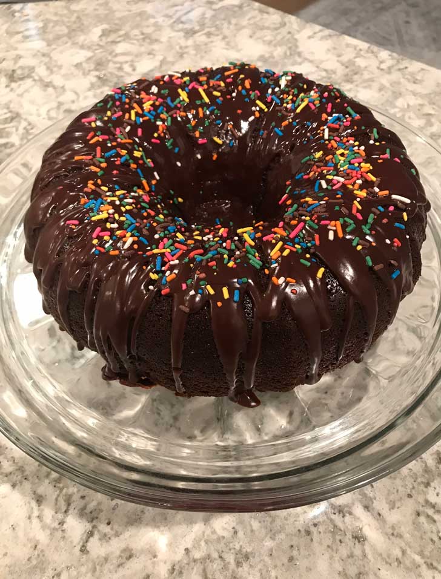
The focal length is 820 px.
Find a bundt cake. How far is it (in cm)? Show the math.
Pixel: (224, 232)
Endpoints: (27, 238), (424, 223)
Span in pixels = √((424 − 27)² + (238 − 223)²) = 397 px
Real span ≈ 25.0 cm
Distance from the camera = focal length × real span ÷ span in pixels = 820 × 25.0 ÷ 397 = 51.6 cm
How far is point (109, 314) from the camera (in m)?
0.482
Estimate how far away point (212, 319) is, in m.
0.473
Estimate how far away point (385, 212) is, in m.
0.509
